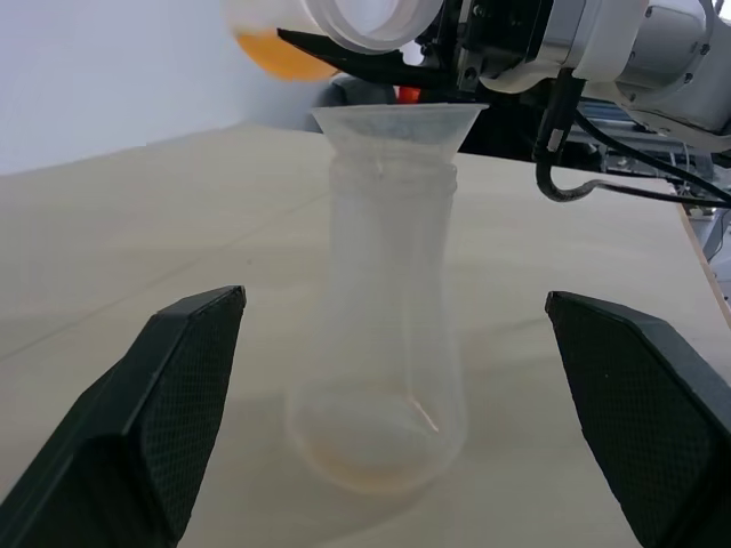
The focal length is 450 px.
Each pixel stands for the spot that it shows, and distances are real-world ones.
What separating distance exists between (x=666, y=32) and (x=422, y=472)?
0.23 meters

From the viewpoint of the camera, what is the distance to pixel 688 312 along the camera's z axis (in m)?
0.36

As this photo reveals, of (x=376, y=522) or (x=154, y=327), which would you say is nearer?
(x=154, y=327)

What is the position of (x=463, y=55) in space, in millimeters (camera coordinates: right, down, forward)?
(41, -94, 191)

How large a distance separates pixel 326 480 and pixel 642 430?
153 mm

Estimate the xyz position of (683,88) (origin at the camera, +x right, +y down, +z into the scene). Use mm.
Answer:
(159, -94, 223)

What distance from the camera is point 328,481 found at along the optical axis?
193mm

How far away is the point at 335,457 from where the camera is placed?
0.20m

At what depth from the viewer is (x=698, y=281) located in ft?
1.33

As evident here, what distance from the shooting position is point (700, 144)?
0.24 meters

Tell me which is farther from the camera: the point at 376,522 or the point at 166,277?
the point at 166,277

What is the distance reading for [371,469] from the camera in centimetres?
20.1

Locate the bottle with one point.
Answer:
(386, 331)

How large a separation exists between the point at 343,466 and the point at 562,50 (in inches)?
7.83

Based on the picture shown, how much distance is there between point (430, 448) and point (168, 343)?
0.564ft

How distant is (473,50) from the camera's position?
0.609ft

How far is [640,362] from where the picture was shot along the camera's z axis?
0.230 feet

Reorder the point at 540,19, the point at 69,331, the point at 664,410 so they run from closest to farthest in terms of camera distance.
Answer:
the point at 664,410, the point at 540,19, the point at 69,331
